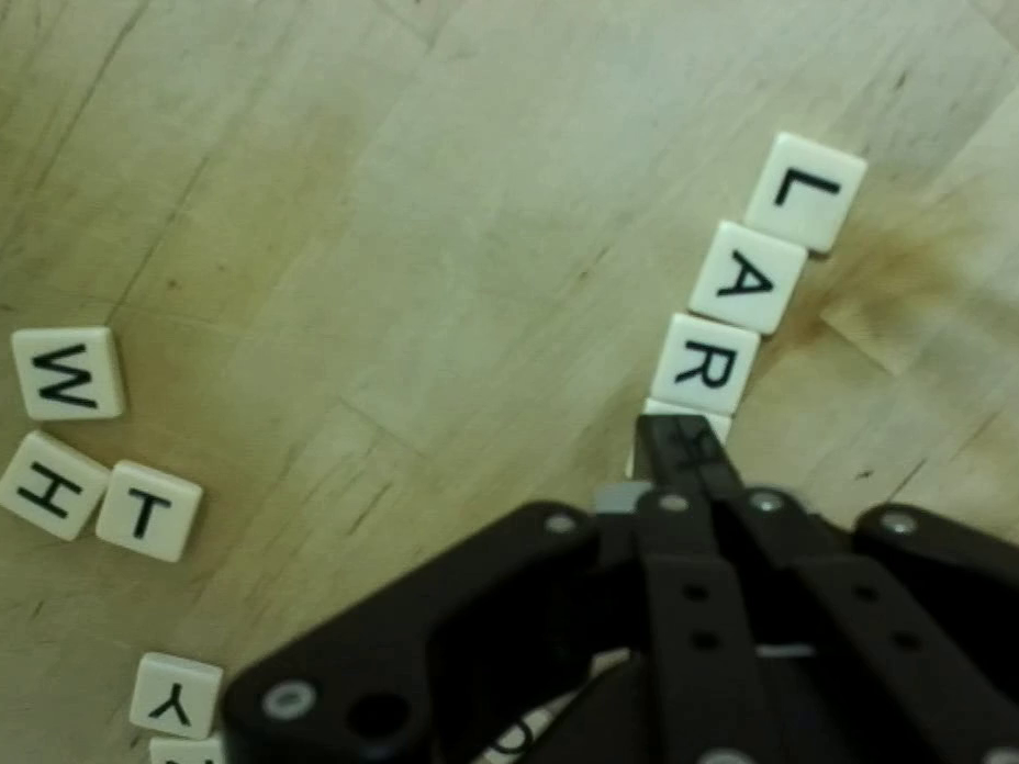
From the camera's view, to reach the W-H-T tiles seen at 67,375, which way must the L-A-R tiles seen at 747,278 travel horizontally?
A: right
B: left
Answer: B: left
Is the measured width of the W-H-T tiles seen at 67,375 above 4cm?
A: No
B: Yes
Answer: A: No
